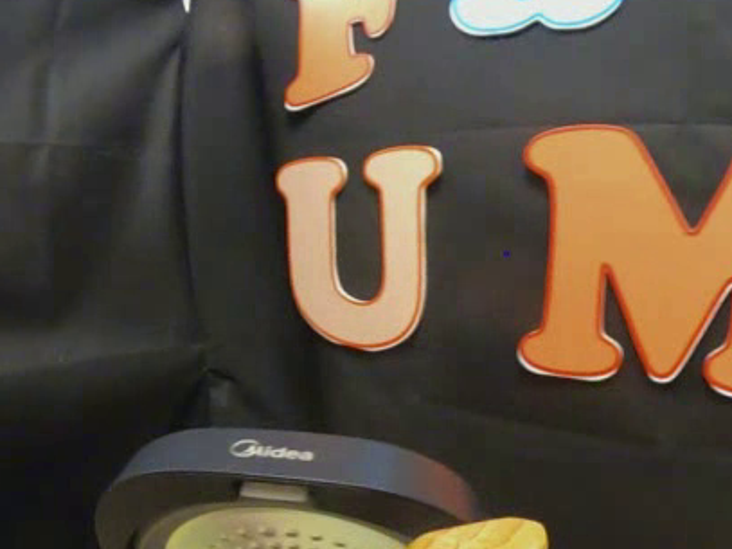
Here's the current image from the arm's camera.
The surface at x=135, y=314: how much farther than the surface at x=669, y=400? In inches, please. Format: JSON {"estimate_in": 15.2}
The surface at x=427, y=416: how much farther than the surface at x=614, y=387? In inches, please. Format: JSON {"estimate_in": 5.2}
The surface at x=218, y=49: how much farther than the surface at x=509, y=314? In inches, please. Format: JSON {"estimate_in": 13.3}
Please report the distance between the lens and the surface at x=35, y=432. In inches, please. Format: JSON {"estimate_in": 27.6}
